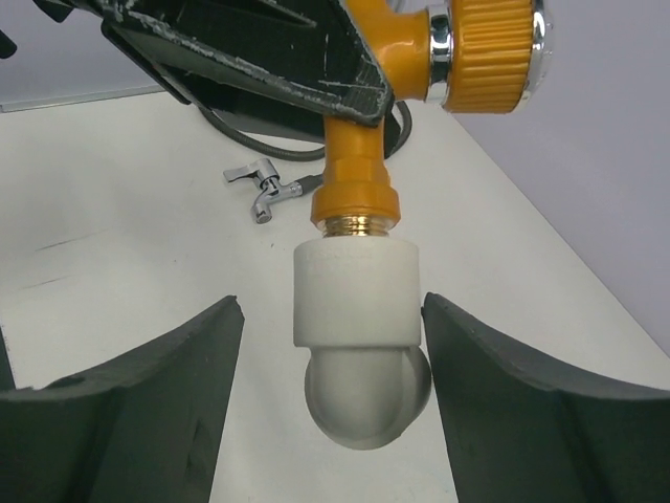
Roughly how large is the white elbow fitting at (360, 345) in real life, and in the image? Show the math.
Actual size ≈ 5.5 cm
Edges: (350, 237), (371, 449)
Apparent size = √((371 − 350)² + (449 − 237)²) = 213 px
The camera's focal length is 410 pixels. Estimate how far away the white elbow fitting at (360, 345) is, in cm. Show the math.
Depth = focal length × actual size / apparent size = 410 × 5.5 / 213 = 10.6 cm
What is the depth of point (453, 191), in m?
0.62
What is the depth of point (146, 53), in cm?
13.2
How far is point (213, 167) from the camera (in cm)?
52.5
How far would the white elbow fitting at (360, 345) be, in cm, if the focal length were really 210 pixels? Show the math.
Depth = focal length × actual size / apparent size = 210 × 5.5 / 213 = 5.4 cm
